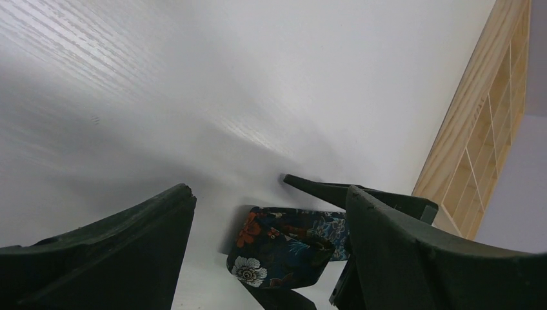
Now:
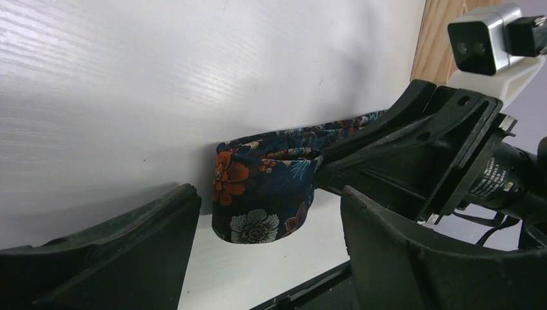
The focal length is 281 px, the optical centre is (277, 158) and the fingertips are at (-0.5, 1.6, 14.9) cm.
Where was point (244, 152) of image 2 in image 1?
[269, 218]
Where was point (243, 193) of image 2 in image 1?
[251, 243]
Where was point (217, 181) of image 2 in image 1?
[241, 229]
